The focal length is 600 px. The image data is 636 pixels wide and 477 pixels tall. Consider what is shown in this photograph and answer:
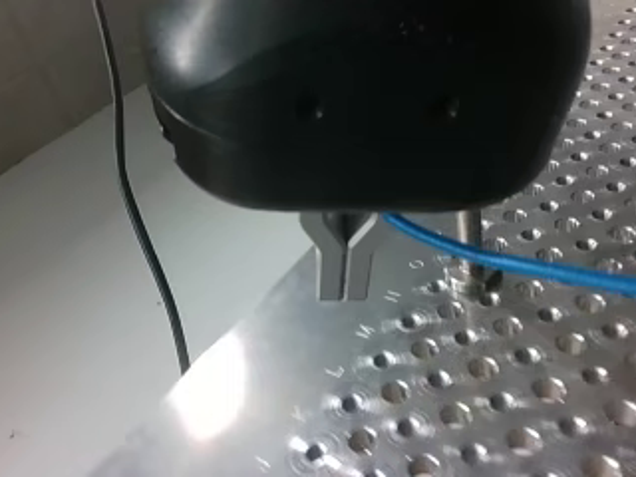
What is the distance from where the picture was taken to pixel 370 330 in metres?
0.214

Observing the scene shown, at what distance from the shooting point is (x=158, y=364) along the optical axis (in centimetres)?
121.3

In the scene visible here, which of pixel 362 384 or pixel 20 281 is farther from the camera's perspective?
pixel 20 281

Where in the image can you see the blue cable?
[569,271]

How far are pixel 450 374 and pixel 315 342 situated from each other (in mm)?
49

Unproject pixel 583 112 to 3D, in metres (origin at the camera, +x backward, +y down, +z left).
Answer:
(-0.304, -0.062, -0.130)

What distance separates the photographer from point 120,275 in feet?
4.961

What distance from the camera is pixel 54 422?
114.4 centimetres

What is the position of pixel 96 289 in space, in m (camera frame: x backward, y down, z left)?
(-1.485, 0.126, 0.551)

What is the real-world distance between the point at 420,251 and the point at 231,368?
8.8 centimetres

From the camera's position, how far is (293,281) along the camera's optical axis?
9.69 inches

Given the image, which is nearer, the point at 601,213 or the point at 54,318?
the point at 601,213

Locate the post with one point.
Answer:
(474,239)

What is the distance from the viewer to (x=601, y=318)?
197 mm

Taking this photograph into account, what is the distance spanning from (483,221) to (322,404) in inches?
4.21

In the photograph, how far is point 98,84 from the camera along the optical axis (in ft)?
8.697

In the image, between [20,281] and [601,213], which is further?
[20,281]

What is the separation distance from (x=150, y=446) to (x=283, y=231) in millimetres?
1246

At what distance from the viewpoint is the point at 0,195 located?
2097 millimetres

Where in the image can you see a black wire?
(134, 205)
